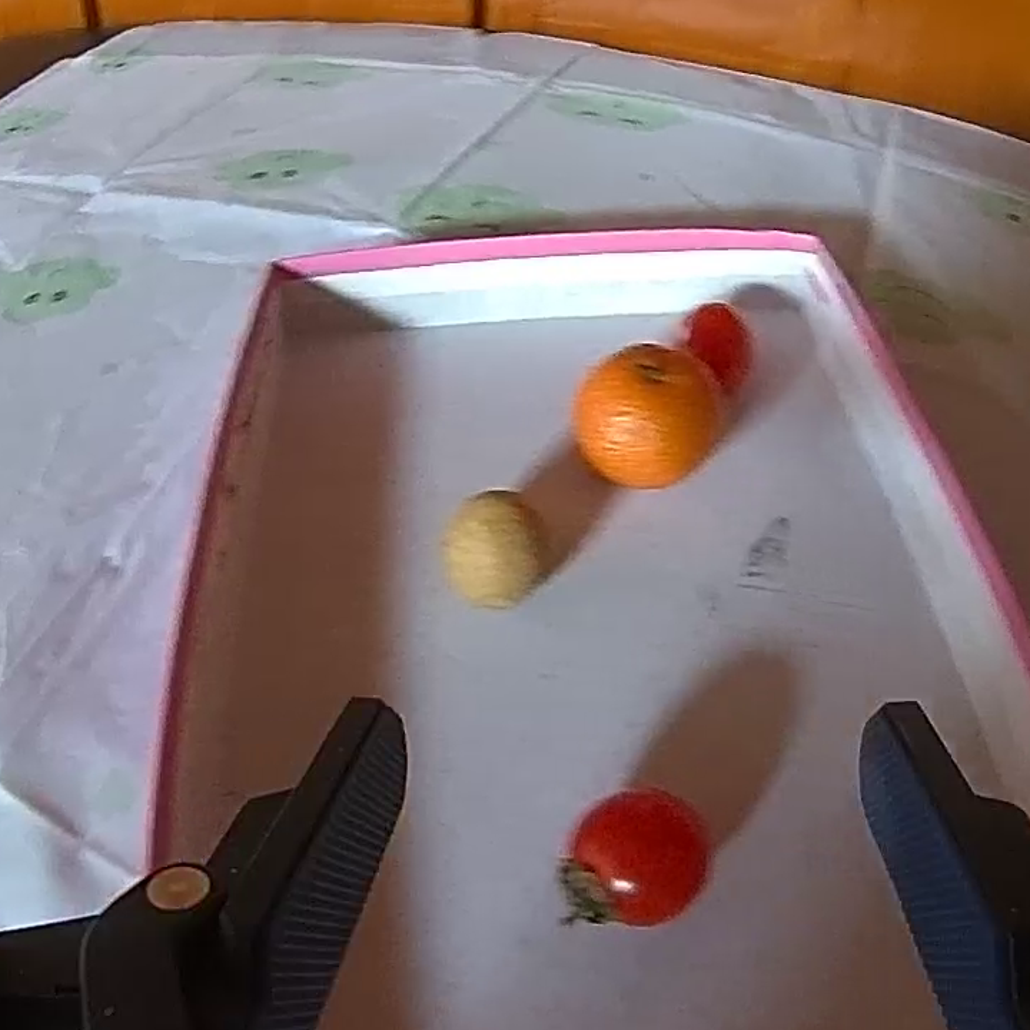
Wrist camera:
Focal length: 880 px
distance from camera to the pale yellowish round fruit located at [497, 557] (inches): 7.9
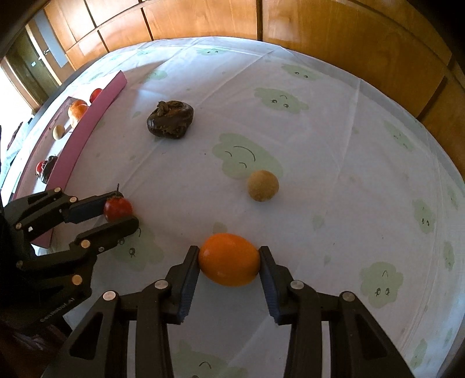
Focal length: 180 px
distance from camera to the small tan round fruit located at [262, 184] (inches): 4.9
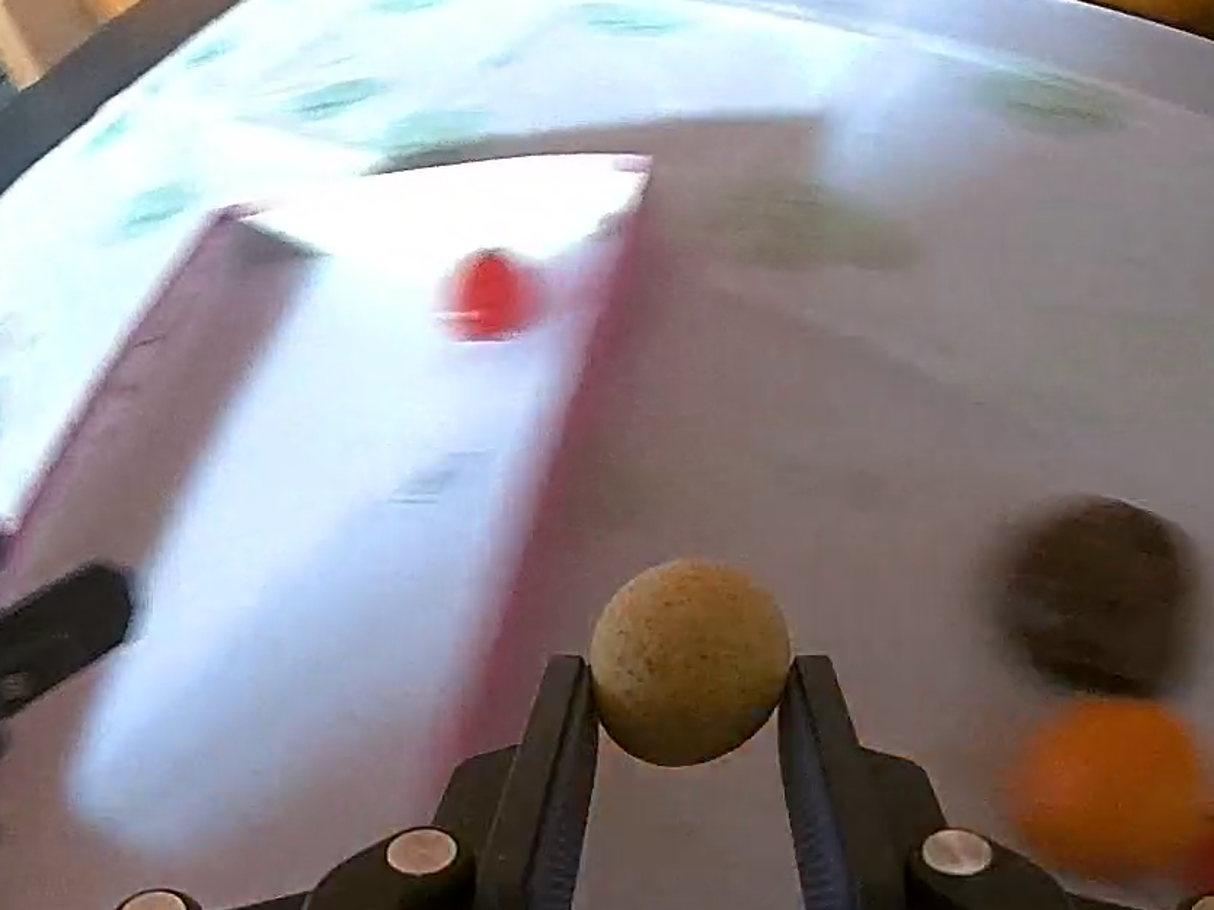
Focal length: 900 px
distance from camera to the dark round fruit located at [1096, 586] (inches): 7.0
